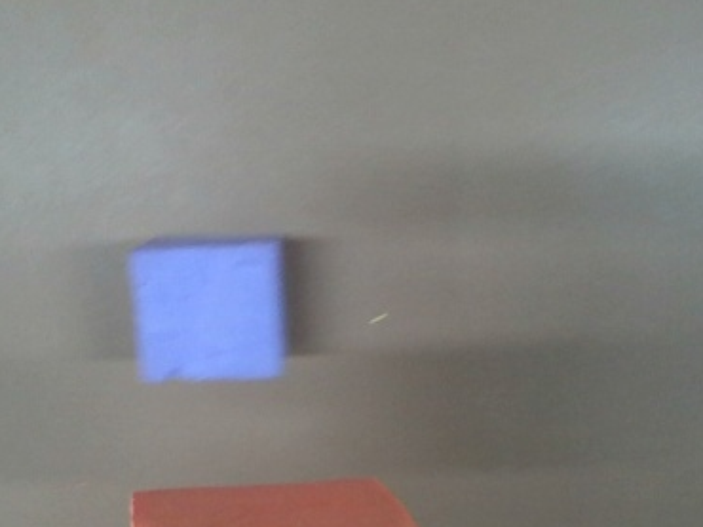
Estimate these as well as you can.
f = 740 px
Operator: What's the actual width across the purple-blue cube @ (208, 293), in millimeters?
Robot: 65 millimeters
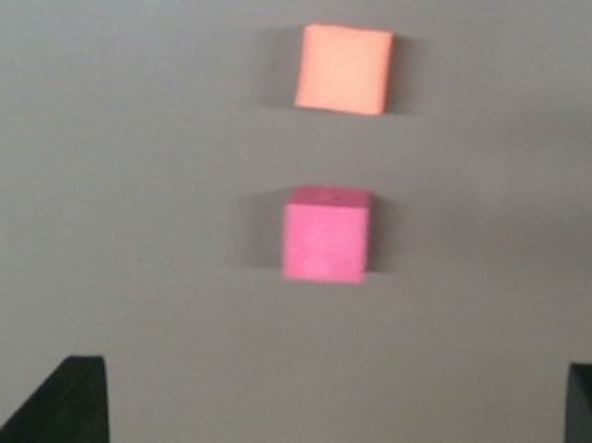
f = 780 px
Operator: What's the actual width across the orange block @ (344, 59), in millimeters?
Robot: 62 millimeters
